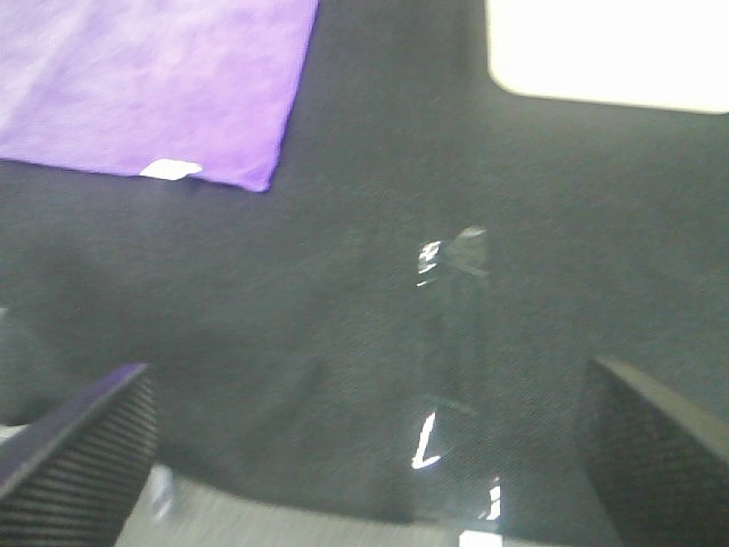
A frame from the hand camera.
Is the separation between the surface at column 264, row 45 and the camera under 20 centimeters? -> no
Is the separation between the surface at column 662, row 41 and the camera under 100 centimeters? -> yes
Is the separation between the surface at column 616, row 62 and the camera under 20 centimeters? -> no
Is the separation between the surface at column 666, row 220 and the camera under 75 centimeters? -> yes
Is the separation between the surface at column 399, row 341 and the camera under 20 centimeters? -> no
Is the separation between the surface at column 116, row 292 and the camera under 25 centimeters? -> no
